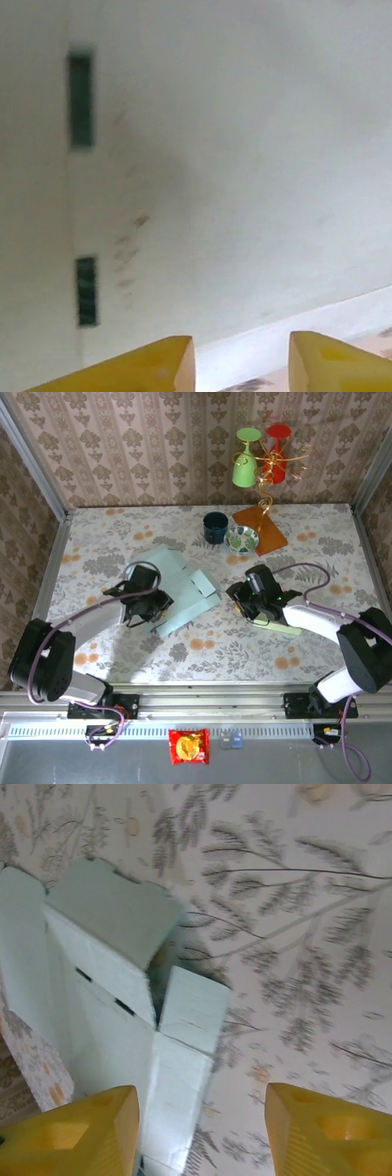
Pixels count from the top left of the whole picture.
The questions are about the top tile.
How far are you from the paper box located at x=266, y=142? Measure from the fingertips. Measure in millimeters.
Distance is 70 millimeters.

